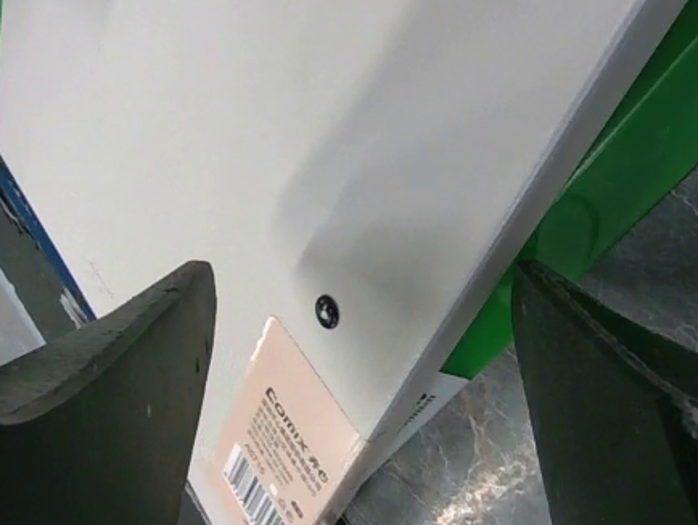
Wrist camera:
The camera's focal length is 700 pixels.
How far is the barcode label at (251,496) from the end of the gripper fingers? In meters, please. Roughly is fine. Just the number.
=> 0.10
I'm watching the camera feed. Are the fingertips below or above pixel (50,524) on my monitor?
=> above
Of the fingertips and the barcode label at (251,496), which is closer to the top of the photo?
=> the fingertips
